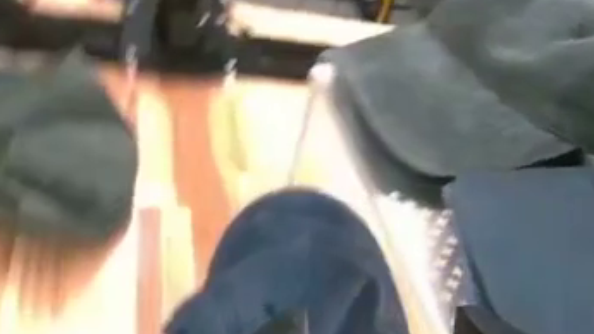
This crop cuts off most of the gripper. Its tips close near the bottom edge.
> How big is the gap between the gripper tips and the blue hat at [297, 262]? Roughly is fine.
305 mm
